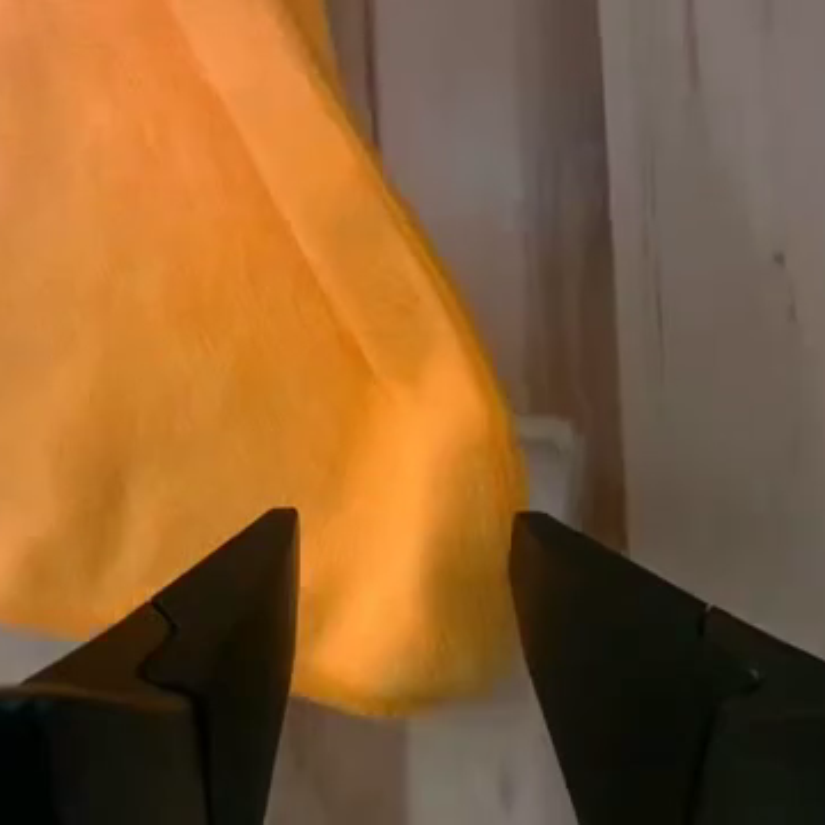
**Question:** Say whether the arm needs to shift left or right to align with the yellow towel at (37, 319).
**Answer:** left

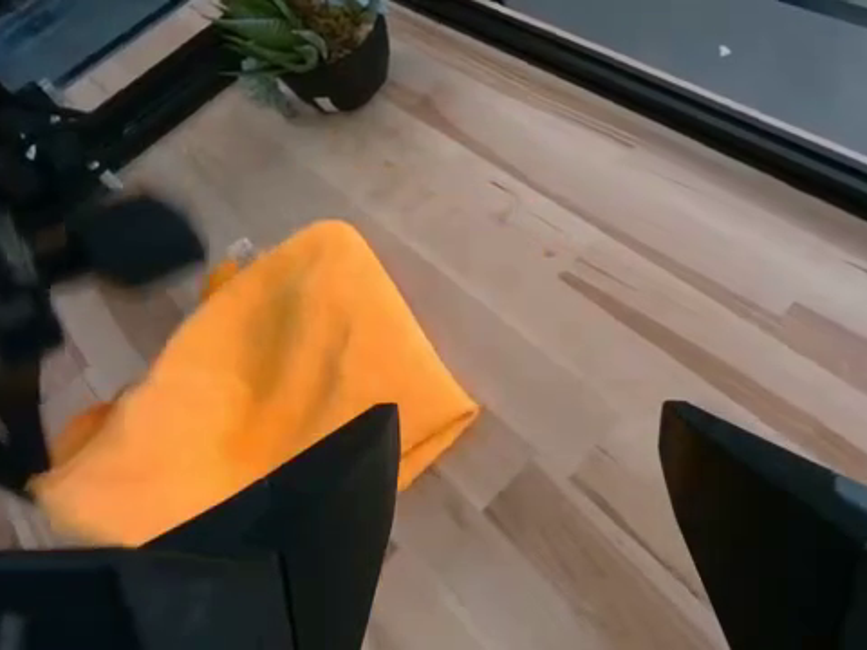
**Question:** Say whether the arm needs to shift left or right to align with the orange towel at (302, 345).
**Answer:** left

